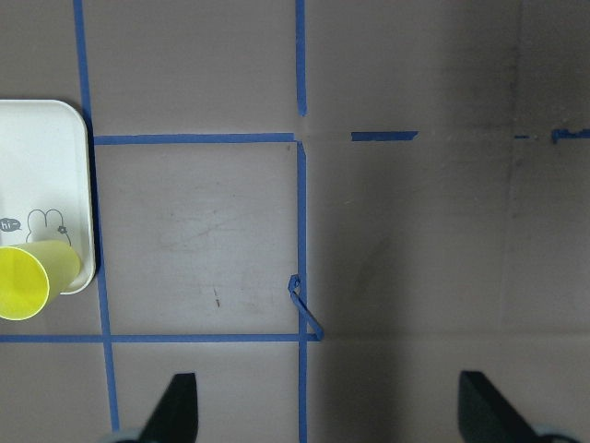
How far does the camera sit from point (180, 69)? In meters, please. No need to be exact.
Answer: 0.47 meters.
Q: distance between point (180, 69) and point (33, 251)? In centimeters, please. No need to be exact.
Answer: 24 centimeters.
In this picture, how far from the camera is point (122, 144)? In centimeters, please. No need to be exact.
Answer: 48 centimeters.
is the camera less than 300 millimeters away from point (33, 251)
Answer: No.
